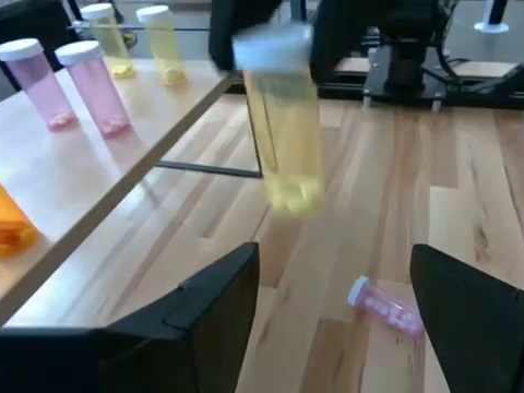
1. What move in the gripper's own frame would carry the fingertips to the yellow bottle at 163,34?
That's 13.7 cm to the left, 8.6 cm up and 23.5 cm forward.
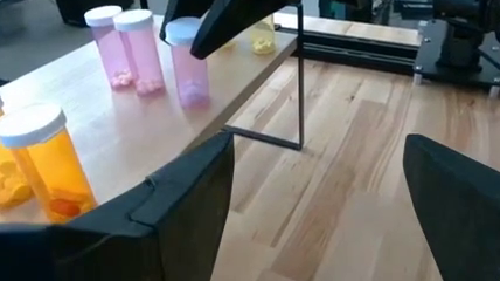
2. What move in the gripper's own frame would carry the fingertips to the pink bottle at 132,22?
That's 12.4 cm to the left, 0.6 cm up and 17.1 cm forward.
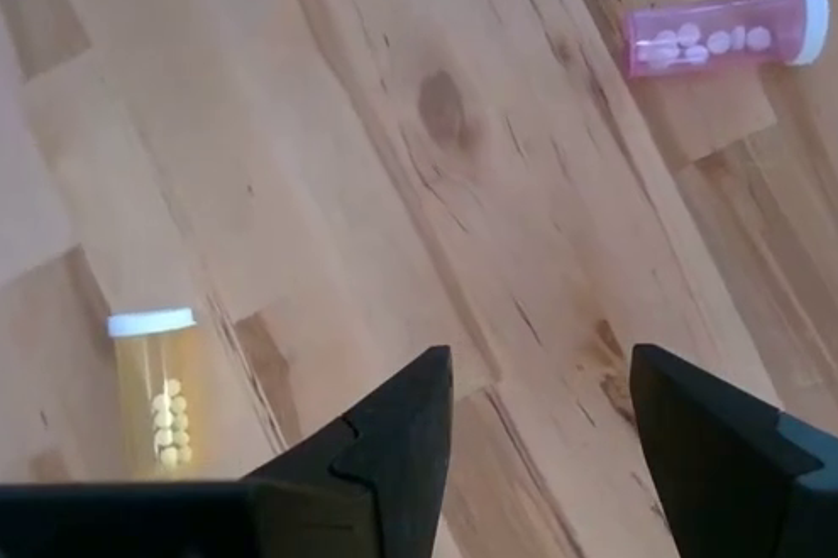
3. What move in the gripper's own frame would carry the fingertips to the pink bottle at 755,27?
That's 8.1 cm to the right, 6.9 cm up and 11.7 cm forward.
